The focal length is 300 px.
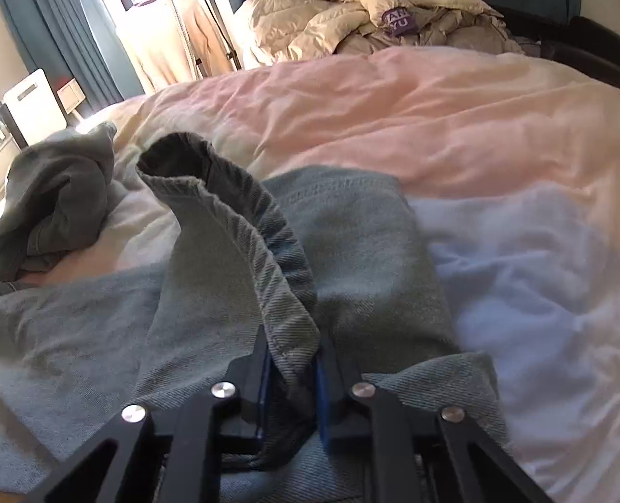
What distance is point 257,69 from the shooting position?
0.352 m

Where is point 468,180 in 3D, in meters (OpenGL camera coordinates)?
(0.123, 0.055, -0.199)

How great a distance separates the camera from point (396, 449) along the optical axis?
5.5 centimetres

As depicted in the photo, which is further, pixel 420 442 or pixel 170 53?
pixel 170 53

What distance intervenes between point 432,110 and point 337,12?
2.372ft

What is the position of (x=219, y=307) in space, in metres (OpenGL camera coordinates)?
(-0.045, -0.028, -0.142)

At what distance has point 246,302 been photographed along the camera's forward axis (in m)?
0.139

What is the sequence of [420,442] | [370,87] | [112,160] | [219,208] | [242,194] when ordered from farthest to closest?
[370,87], [112,160], [242,194], [219,208], [420,442]

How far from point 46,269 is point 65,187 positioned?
10.8 cm

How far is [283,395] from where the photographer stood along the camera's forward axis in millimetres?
97

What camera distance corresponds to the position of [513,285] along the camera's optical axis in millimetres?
148

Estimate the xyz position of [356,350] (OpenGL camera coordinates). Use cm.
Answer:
(2.0, -4.2, -12.1)

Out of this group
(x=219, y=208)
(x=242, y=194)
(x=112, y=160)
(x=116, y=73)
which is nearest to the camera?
(x=219, y=208)

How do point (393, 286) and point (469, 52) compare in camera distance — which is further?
point (469, 52)

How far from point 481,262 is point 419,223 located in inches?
1.97

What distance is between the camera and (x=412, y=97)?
26.8cm

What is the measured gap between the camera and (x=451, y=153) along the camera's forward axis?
0.710 feet

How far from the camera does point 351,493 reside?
0.227 feet

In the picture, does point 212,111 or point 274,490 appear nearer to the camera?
point 274,490

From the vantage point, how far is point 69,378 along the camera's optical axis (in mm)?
141

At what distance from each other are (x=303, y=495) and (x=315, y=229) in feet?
0.431

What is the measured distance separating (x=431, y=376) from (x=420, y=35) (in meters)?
0.883

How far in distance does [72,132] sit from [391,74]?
36.7 cm
